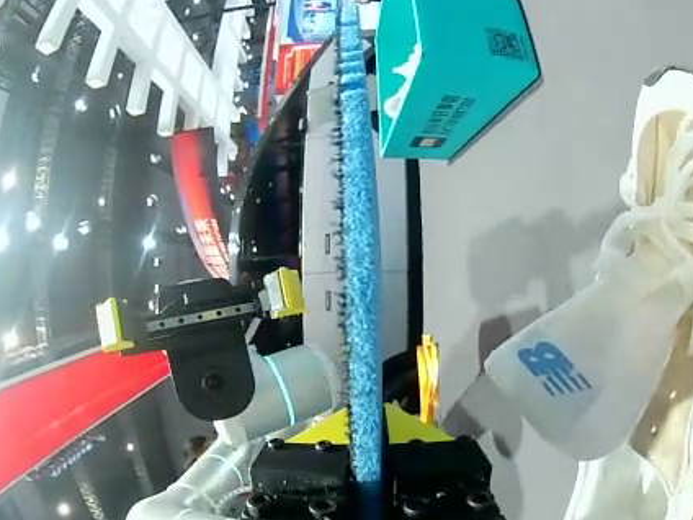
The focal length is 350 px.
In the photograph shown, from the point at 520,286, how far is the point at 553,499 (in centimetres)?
26.5

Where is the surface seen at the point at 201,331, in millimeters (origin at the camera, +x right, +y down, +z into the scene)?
(-109, 52, 241)

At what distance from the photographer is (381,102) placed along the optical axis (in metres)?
0.637

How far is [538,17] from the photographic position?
27.4 centimetres

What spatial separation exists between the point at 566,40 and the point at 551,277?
252 millimetres

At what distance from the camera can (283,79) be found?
658.9cm

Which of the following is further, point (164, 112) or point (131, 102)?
point (164, 112)

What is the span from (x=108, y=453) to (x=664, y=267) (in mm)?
6517

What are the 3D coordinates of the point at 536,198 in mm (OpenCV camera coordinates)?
(213, -72, 345)

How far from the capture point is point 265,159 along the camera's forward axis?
2.563m

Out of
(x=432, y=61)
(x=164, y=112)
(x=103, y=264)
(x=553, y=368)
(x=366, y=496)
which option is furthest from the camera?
(x=164, y=112)

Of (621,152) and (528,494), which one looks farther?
(528,494)

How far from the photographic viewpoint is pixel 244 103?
6.752m

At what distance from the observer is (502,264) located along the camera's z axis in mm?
443

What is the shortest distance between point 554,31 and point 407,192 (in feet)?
7.823

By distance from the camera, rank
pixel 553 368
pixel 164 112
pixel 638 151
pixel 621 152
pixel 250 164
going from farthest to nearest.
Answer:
pixel 164 112
pixel 250 164
pixel 621 152
pixel 638 151
pixel 553 368

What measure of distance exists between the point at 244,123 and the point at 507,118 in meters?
7.247

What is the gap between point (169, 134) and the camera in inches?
239.87

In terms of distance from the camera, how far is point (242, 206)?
2539 mm

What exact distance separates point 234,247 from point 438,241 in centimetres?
204.9

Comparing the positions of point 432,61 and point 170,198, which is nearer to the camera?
point 432,61

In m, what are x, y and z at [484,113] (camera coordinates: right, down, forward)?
(0.185, -0.204, 0.419)

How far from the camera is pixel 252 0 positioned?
259.98 inches
